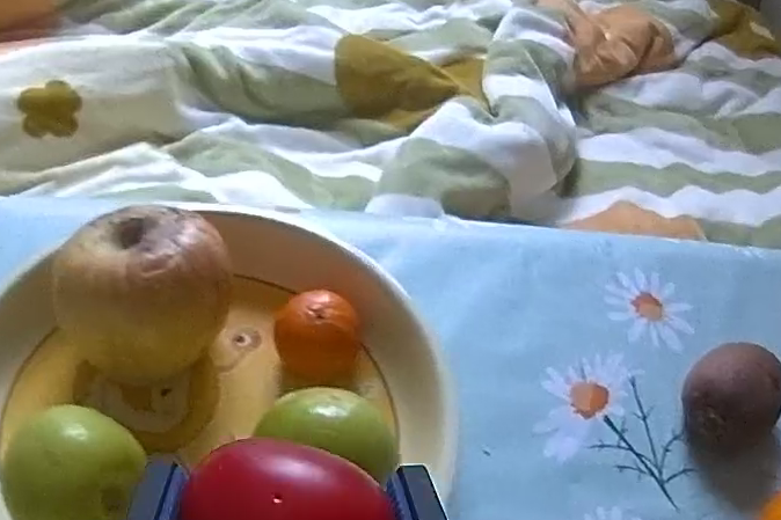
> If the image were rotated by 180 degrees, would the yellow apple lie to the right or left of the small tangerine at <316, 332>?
right
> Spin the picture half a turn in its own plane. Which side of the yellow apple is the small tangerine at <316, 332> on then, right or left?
left
